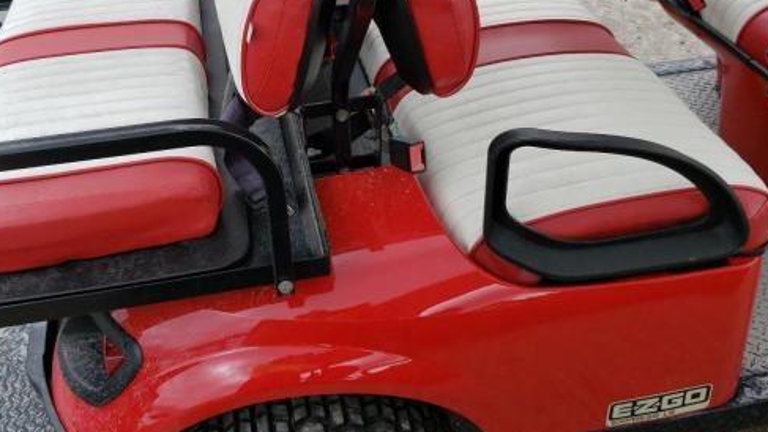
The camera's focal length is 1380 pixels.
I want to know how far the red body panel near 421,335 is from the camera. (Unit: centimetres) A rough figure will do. 189 centimetres.
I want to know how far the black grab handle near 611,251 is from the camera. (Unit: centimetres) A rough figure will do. 193 centimetres.
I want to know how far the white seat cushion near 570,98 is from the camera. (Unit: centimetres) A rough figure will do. 219 centimetres.
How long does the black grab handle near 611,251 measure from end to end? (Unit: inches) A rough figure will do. 14 inches.
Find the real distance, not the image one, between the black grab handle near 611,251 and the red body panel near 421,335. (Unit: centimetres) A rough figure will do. 29 centimetres.
